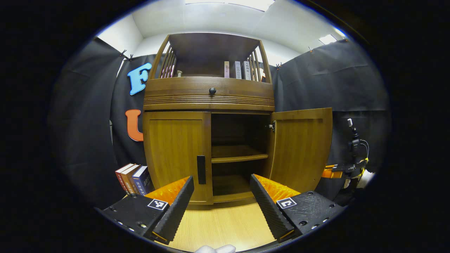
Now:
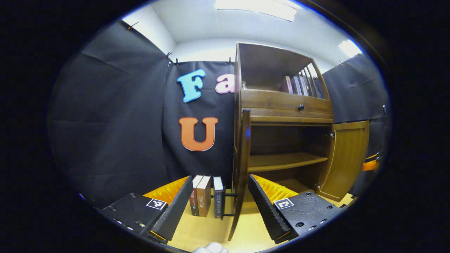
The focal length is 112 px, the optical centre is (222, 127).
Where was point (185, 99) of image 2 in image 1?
[131, 93]
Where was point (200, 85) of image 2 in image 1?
[145, 78]
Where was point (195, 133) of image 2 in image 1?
[139, 123]
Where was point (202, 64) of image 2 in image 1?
[152, 57]
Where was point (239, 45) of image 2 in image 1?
[171, 35]
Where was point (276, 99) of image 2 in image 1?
[178, 86]
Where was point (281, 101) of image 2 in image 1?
[184, 87]
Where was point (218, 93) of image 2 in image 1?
hidden
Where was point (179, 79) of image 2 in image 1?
[129, 74]
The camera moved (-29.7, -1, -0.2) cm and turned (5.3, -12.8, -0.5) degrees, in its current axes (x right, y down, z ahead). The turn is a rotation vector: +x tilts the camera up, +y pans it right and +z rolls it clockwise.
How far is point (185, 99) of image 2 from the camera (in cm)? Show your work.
Same point in image 1: (131, 93)
Lens distortion: too large to triangulate
Depth by eye ~ 85.4 cm
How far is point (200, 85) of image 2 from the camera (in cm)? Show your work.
Same point in image 1: (145, 78)
Lens distortion: too large to triangulate
Depth by eye ~ 86.8 cm
